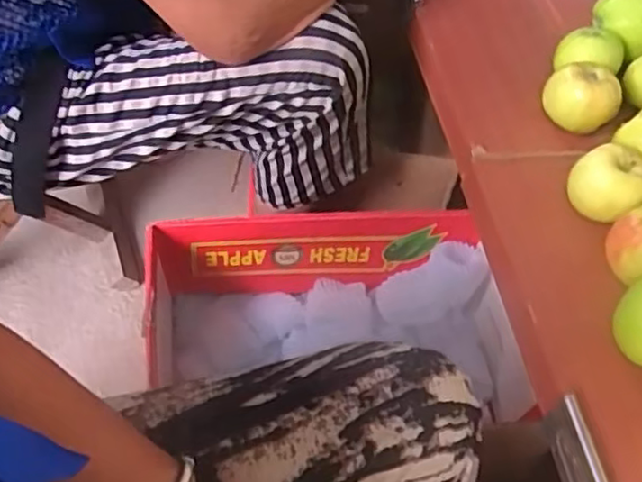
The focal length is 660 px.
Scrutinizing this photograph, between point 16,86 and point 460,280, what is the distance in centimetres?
51.0

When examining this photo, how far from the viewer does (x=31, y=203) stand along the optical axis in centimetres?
64.0

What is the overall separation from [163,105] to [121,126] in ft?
0.150

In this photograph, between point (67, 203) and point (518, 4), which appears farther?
point (67, 203)

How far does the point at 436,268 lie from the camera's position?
77.4 cm

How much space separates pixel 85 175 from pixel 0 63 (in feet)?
0.450

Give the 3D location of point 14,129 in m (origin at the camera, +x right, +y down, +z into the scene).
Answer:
(-0.285, -0.104, 0.589)

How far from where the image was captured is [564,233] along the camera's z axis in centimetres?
57.5

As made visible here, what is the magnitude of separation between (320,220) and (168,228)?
173 millimetres

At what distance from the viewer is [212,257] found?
77.5cm

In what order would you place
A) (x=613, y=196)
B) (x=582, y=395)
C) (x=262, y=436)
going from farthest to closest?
(x=613, y=196) > (x=582, y=395) > (x=262, y=436)

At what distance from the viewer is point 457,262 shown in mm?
760

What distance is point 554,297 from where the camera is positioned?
1.786ft

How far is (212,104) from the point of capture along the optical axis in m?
0.602

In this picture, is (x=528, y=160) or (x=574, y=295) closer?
(x=574, y=295)

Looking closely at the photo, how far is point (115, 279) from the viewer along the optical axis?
935mm

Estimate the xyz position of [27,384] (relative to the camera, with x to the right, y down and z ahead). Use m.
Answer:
(-0.161, 0.079, 0.347)

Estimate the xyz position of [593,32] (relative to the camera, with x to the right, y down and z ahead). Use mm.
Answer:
(263, -202, 664)

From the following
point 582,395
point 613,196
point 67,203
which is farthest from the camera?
point 67,203

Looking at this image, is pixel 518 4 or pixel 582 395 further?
pixel 518 4

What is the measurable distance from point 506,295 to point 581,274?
62 mm

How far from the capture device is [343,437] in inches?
16.58

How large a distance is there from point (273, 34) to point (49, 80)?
0.703 feet
